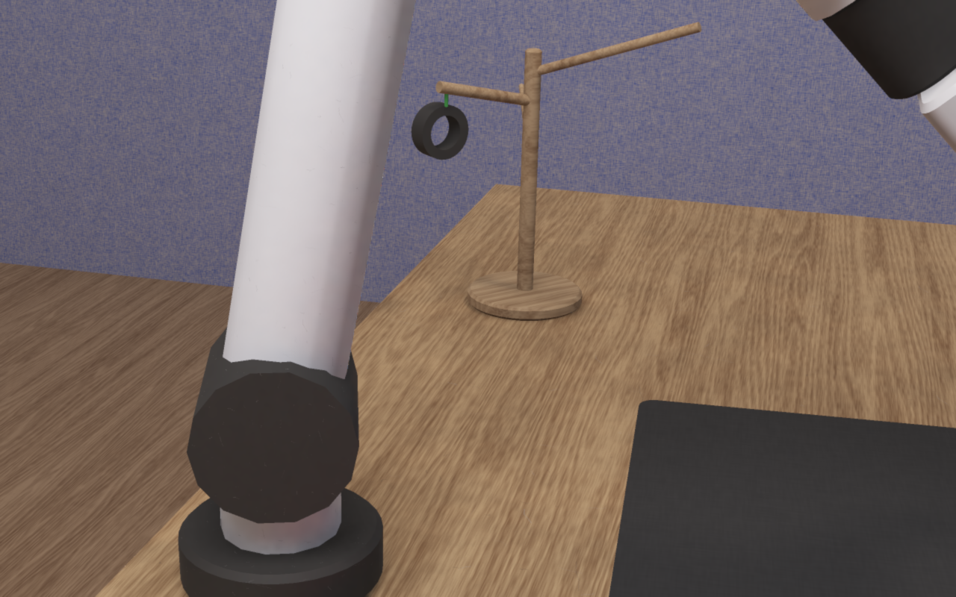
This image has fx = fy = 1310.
### Let me check the distance from pixel (114, 97) to pixel (816, 94). (in m) Leave out the unit.
2.05

### Compute the depth of pixel (521, 204) in camera coordinates. (in m) Leave out the unit.
1.28

### Of pixel (272, 523) and pixel (816, 94), which sits deeper in the scene?
pixel (816, 94)

